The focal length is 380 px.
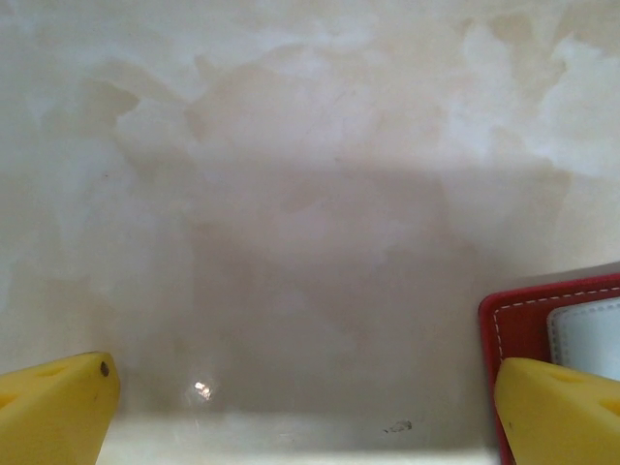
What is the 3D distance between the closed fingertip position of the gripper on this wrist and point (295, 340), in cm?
0.9

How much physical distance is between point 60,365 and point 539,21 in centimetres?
13.4

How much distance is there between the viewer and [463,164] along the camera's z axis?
9.2cm

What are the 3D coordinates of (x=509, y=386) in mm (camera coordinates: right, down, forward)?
(48, 35, 89)

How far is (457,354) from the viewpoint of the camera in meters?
0.10

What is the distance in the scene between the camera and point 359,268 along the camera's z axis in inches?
3.75

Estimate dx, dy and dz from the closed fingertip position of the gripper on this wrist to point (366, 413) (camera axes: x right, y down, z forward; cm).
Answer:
(1.6, 1.2, 0.6)

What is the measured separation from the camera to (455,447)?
0.10 meters

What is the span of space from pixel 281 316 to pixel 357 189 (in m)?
0.04

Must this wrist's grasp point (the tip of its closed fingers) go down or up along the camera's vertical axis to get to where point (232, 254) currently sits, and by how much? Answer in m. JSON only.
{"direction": "up", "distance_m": 0.030}

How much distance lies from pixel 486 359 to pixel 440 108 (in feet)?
0.21

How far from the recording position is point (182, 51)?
90mm

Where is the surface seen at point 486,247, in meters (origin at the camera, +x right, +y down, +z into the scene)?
(0.046, 0.003, 0.095)

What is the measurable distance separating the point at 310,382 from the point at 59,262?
0.07 meters

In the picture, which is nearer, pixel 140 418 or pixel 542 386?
pixel 542 386

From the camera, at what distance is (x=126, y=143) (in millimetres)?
93

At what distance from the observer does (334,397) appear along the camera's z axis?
99 millimetres

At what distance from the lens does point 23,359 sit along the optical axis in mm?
99

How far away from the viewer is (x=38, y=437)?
68 mm

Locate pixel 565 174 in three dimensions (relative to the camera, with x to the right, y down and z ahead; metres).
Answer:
(0.064, -0.015, 0.093)

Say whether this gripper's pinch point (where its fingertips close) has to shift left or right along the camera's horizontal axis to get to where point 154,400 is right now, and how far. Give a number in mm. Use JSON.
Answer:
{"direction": "left", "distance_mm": 40}

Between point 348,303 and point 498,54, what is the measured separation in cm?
7.0

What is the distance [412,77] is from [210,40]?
4.9 cm

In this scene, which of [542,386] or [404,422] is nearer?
[542,386]
